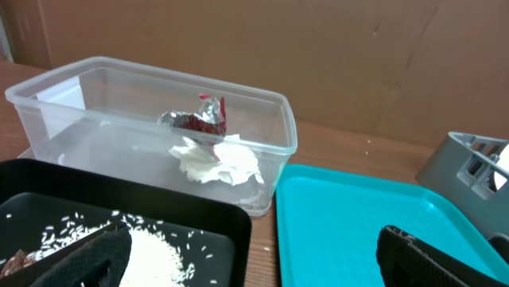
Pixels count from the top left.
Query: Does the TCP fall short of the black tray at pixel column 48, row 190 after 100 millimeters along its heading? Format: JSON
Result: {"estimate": true}
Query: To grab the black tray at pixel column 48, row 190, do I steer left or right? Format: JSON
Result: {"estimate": "left"}
